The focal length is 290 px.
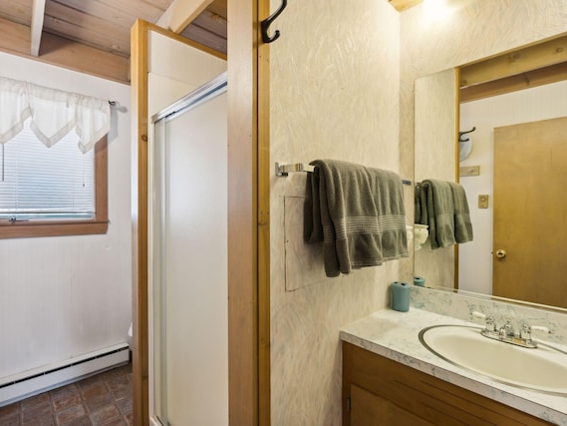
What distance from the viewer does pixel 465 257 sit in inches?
52.7

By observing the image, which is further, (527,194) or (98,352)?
(98,352)

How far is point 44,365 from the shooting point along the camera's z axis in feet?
6.65

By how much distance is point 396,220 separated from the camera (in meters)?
1.20

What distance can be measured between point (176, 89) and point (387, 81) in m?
1.12

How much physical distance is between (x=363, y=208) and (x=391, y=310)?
2.22 ft

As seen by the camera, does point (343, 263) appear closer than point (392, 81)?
Yes

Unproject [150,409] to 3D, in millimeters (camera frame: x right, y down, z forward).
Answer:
(-716, 1059, 1559)

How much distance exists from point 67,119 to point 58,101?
0.42ft

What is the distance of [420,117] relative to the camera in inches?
58.6

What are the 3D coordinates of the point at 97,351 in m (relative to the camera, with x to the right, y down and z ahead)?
(-1.46, 1.08, 2.24)

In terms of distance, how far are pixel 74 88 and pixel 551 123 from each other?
283 centimetres

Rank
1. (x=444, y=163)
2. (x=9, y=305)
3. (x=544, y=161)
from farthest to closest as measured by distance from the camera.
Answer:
(x=9, y=305) → (x=444, y=163) → (x=544, y=161)

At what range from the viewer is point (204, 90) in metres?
1.19

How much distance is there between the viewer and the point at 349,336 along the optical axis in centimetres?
117

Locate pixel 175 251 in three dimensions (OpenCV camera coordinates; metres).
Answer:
(-0.54, 0.19, 1.45)

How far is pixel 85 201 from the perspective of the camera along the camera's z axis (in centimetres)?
223

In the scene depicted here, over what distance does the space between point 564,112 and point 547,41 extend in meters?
0.28

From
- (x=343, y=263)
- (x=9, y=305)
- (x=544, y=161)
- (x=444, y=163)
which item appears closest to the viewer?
(x=343, y=263)

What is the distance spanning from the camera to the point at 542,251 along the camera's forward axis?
1.16 m

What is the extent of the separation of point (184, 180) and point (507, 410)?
1397 millimetres

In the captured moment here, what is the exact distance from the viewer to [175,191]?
1437mm

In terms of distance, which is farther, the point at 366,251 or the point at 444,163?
the point at 444,163
